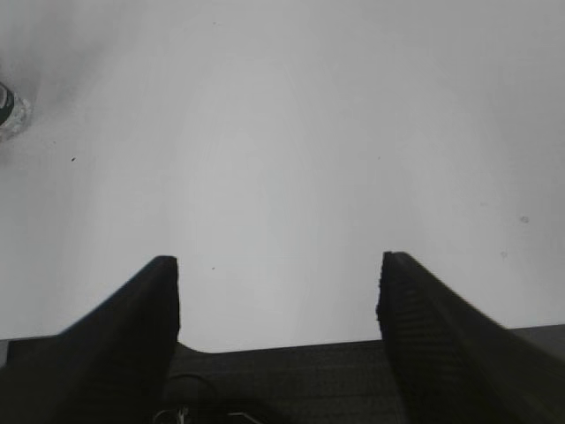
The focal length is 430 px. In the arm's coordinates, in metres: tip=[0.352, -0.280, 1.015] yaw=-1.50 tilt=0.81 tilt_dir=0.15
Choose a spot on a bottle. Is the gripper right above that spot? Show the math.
Bottle: pixel (14, 108)
Going straight down, the gripper lands at: (301, 341)
Gap right in the picture ≈ -0.261 m
Gap up in the picture ≈ 0.211 m
Picture right, in the arm's axes = (cos(yaw), sin(yaw)) = (cos(-1.50), sin(-1.50)) = (0.071, -0.997)
Picture up, in the arm's axes = (-sin(yaw), cos(yaw)) = (0.997, 0.071)
Move = gap right × picture right + gap up × picture up = -0.261 × (0.071, -0.997) + 0.211 × (0.997, 0.071) = (0.192, 0.275) m
New position = tip + move = (0.352, -0.280) + (0.192, 0.275) = (0.544, -0.005) m
Length of the move = √(0.192² + 0.275²) = 0.335 m
Lined up (within 0.02 m)? 0.335 ≥ 0.02, so no
